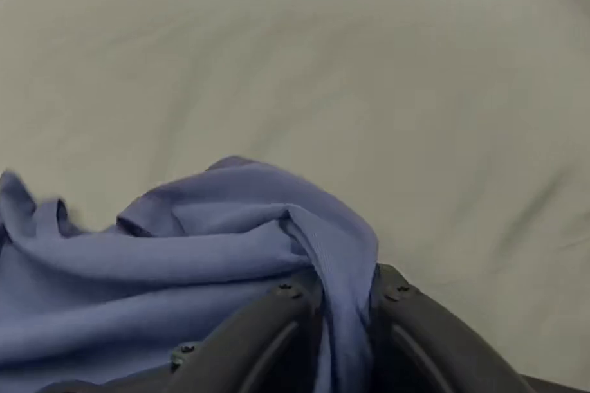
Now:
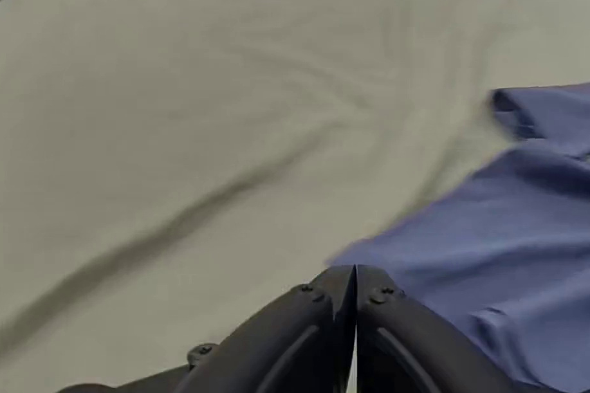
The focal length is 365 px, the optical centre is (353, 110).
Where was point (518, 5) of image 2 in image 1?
[328, 64]
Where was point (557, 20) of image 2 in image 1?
[376, 80]
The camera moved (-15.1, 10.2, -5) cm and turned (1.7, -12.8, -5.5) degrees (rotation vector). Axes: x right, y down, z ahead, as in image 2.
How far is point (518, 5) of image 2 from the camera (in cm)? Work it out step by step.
In image 1: (328, 64)
Lens distortion: too large to triangulate
Depth by eye ≈ 43.6 cm
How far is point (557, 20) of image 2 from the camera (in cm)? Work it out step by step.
In image 1: (376, 80)
Lens distortion: too large to triangulate
Depth by eye ≈ 41.2 cm
